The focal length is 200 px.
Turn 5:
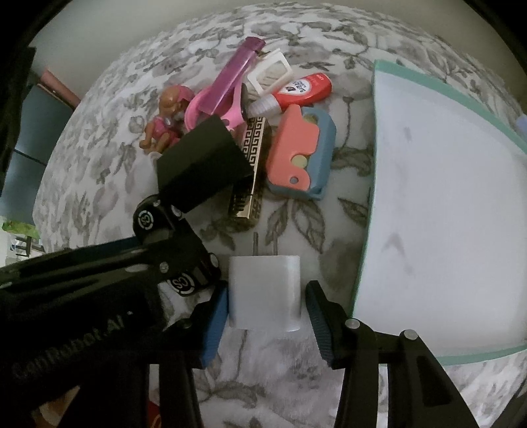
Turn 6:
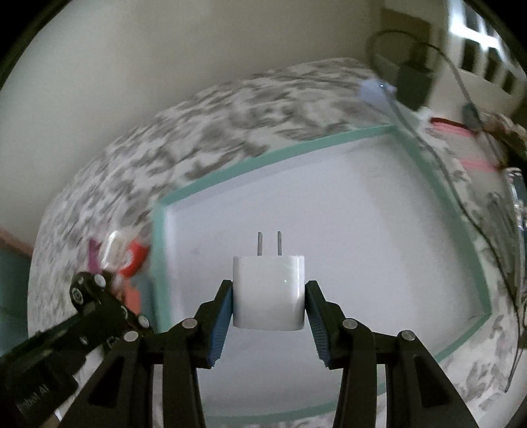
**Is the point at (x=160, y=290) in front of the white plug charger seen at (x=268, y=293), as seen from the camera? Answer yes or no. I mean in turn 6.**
No.

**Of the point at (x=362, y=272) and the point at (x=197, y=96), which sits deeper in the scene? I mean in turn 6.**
The point at (x=197, y=96).

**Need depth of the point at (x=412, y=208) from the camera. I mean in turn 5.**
11.5 cm.

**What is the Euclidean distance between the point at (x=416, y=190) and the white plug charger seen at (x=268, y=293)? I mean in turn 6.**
19.3 cm.

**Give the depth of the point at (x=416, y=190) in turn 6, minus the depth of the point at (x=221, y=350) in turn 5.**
4.5 cm.

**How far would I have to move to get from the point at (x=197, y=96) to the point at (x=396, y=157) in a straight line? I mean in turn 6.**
40.9 cm.

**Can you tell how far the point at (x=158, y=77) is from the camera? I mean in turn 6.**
32.6 cm.

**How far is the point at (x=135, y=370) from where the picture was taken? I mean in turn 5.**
4.9 cm.

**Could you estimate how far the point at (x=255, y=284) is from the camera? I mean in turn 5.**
10.4 cm.

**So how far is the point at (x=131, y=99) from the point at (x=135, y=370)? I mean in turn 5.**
36.5 cm.

